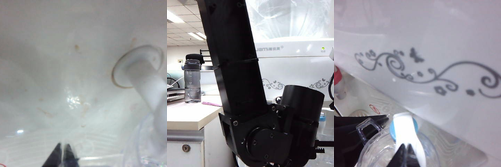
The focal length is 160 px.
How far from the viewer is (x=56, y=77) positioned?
0.09 m

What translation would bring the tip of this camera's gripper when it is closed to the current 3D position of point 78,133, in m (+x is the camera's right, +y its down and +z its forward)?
(0.008, 0.007, 0.047)

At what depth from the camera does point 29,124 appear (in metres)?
0.11

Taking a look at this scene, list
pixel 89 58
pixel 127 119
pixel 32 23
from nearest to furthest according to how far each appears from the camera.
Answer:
pixel 32 23 < pixel 89 58 < pixel 127 119

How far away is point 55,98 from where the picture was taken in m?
0.10

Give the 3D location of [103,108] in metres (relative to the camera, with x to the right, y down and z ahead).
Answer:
(0.015, 0.020, 0.124)

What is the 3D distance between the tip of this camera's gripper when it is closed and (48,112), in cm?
2.7

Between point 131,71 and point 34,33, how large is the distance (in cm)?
6.0

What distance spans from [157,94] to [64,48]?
5.6 cm

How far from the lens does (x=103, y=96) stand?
11.4 cm

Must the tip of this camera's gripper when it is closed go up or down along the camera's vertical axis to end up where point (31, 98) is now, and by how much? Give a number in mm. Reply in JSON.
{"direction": "up", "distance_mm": 29}

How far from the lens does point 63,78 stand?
92mm

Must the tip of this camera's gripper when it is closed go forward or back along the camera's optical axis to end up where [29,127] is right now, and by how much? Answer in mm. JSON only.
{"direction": "forward", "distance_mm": 22}

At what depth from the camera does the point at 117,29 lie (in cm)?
8.0

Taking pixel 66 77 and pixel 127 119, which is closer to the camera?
pixel 66 77

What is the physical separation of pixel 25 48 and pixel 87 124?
85 mm

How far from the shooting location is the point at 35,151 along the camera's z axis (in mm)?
141

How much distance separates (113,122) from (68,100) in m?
0.06

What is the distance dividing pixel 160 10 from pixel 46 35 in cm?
5.7

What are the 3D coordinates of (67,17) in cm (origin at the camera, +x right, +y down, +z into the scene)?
(-0.7, -2.9, 6.9)

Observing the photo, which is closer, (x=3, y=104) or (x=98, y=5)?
(x=98, y=5)

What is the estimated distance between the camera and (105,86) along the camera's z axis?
0.349ft

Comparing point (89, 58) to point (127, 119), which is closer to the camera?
point (89, 58)

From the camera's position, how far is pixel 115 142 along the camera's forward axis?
0.17m

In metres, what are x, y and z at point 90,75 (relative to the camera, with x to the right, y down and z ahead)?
(0.005, -0.005, 0.096)

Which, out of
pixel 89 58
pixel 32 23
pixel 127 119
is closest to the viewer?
pixel 32 23
